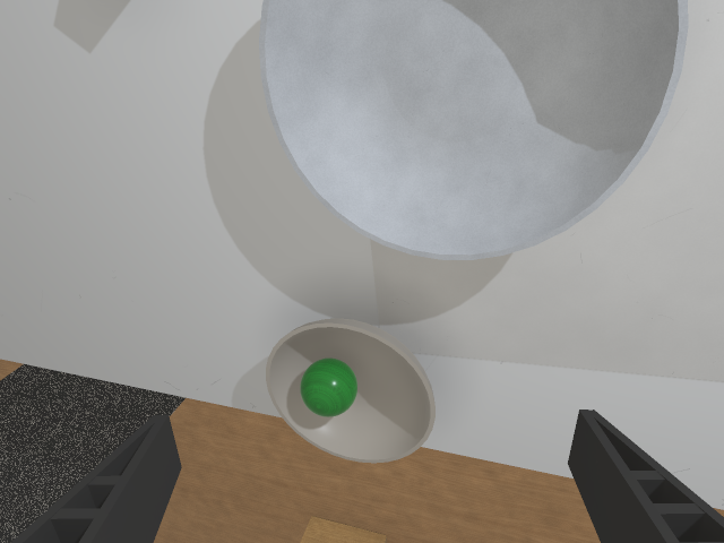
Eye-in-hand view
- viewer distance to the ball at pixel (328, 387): 32.0 centimetres
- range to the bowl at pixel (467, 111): 25.1 centimetres
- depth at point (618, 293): 27.6 centimetres
